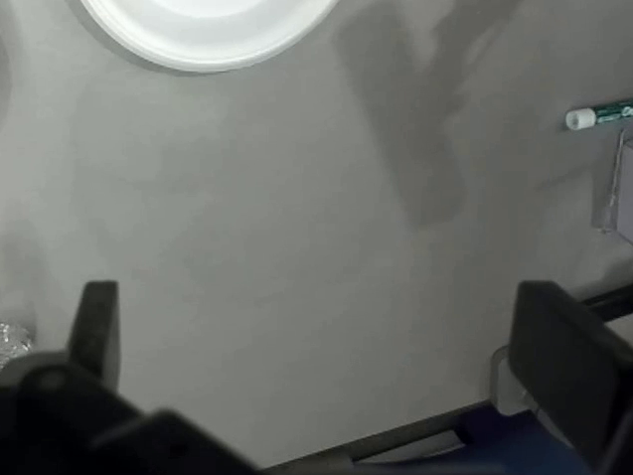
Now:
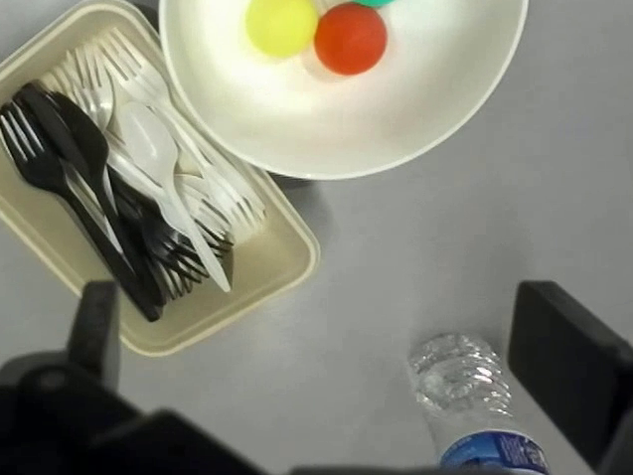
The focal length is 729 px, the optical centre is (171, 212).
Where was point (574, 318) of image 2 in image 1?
on the gripper
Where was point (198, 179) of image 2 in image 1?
out of view
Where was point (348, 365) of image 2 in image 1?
out of view
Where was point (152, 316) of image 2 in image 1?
out of view
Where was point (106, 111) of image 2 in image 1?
out of view
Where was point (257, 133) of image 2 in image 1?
out of view
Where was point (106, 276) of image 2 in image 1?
out of view
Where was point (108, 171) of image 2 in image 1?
out of view
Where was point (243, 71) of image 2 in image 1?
out of view
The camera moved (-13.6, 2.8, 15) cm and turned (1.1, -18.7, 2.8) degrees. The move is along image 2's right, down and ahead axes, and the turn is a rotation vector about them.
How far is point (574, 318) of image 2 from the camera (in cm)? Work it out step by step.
Same point in image 1: it moves with the camera, so can't triangulate
Depth ≈ 13.6 cm
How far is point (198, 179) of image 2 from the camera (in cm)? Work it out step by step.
Same point in image 1: out of view, so can't triangulate
Depth ≈ 47.2 cm
